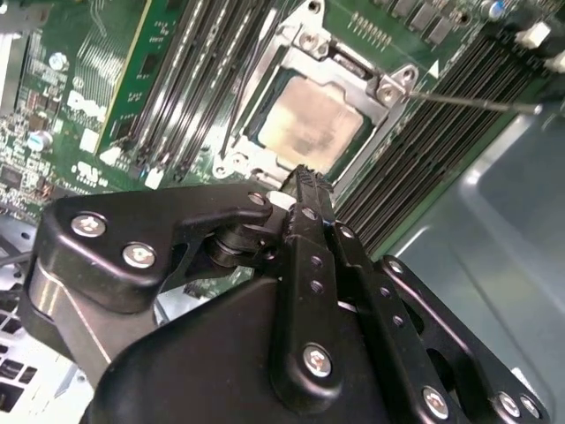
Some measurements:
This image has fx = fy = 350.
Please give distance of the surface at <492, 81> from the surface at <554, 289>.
The real-world distance between the surface at <492, 81> and the surface at <554, 289> is approximately 0.101 m.
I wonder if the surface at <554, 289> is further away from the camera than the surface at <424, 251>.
No.
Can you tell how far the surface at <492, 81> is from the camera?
Looking through the camera, the surface at <492, 81> is about 0.170 m away.
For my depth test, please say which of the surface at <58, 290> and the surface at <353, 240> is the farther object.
Out of the surface at <58, 290> and the surface at <353, 240>, the one further from the camera is the surface at <353, 240>.
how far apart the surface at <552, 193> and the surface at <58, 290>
From the surface at <552, 193> to the surface at <58, 290> it is 0.184 m.
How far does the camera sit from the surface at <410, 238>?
The distance from the camera to the surface at <410, 238> is 0.216 m.
